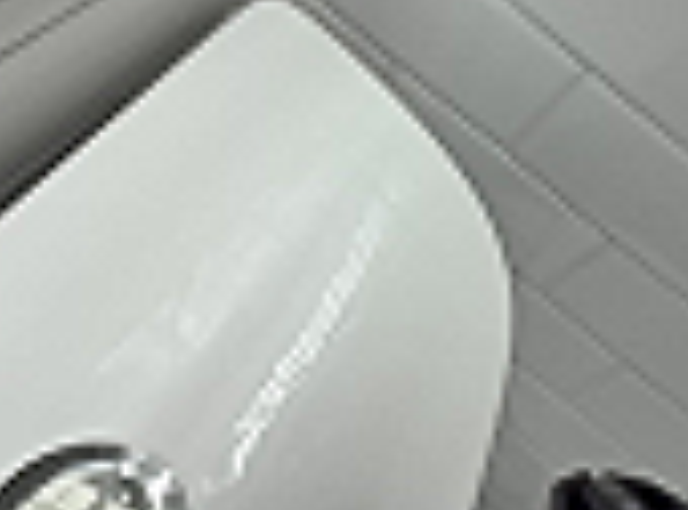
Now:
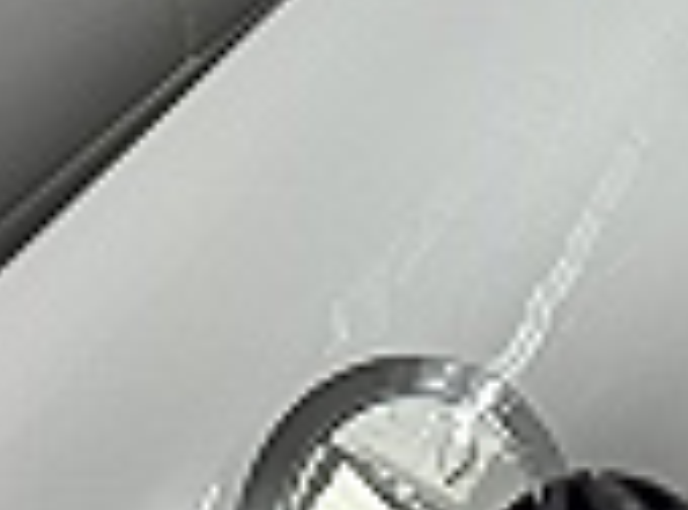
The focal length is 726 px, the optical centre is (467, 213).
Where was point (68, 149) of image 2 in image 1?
out of view
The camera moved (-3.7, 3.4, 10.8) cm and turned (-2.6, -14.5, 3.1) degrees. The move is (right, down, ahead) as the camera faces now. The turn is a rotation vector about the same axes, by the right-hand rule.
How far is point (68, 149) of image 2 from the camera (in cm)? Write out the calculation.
Same point in image 1: out of view, so can't triangulate
Depth ≈ 17.5 cm
